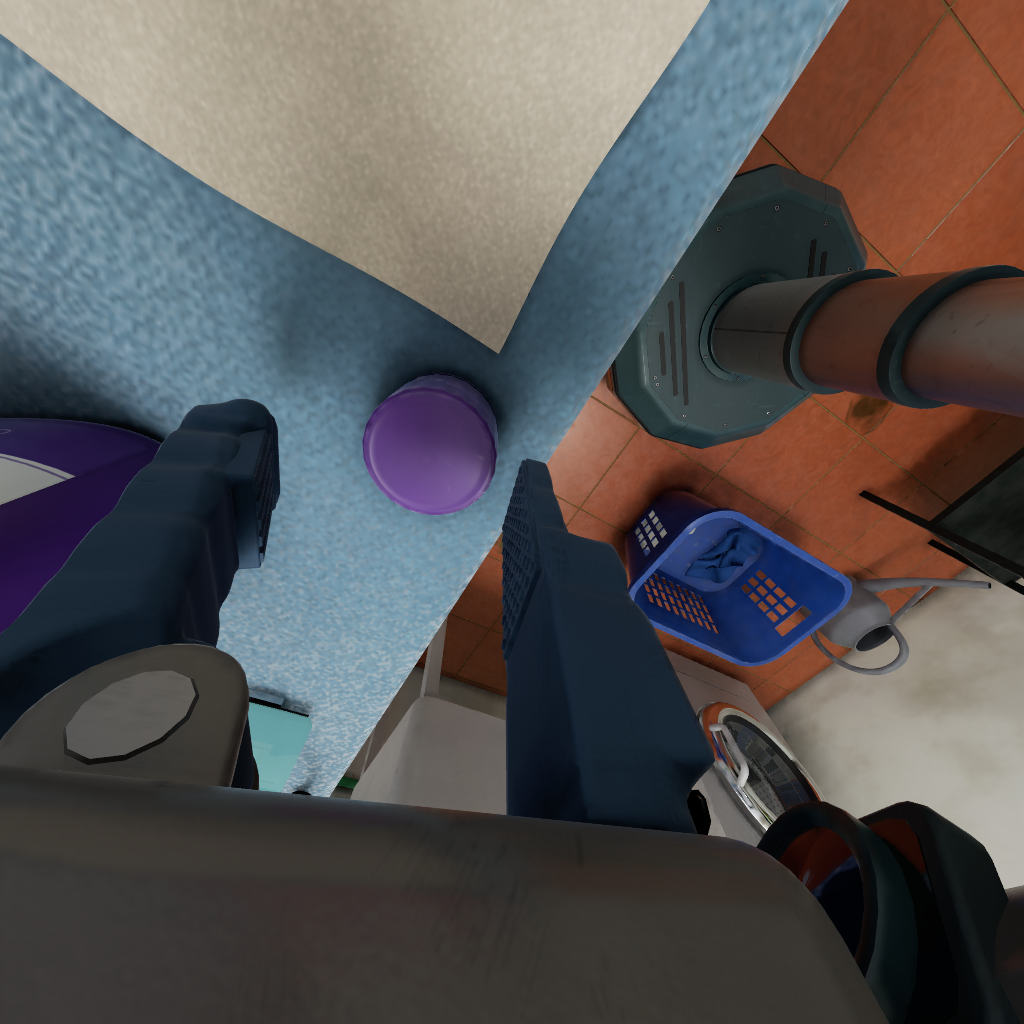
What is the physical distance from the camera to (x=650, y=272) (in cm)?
15.9

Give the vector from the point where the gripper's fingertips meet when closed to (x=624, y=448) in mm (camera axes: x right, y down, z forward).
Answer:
(330, -179, 922)

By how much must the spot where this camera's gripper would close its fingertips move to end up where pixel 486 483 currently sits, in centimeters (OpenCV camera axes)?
(-1.0, -0.5, 1.6)

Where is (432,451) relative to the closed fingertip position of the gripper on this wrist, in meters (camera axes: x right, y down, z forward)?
(-0.033, -0.018, 0.008)

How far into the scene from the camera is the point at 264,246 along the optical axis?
0.151m

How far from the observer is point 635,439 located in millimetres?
1054

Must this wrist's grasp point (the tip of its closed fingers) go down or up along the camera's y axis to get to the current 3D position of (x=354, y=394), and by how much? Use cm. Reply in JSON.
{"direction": "up", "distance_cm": 5.1}

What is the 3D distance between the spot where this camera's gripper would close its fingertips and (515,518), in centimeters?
2.6

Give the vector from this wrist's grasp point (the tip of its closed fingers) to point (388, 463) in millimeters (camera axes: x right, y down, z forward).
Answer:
(-52, -13, 10)

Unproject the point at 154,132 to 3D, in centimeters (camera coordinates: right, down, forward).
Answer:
(-13.1, -13.9, 13.3)

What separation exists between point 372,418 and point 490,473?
0.052m

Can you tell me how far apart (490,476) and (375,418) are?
52mm

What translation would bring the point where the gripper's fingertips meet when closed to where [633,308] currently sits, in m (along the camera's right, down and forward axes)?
(0.056, -0.085, 0.021)

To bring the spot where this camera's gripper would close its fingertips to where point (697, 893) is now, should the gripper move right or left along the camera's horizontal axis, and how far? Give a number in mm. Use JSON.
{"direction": "right", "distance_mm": 16}

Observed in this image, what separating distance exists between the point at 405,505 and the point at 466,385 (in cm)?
6.2

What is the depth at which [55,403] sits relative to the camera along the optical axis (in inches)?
6.99

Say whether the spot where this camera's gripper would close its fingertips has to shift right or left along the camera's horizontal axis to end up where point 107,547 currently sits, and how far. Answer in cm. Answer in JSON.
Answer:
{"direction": "left", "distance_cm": 6.0}

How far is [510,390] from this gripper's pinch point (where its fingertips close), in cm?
6.4

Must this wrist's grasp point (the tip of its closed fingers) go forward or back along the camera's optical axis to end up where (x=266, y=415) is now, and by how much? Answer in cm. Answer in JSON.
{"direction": "back", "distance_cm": 3.7}

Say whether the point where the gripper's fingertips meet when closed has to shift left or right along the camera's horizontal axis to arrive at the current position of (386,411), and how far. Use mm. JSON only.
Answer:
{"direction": "left", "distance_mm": 49}
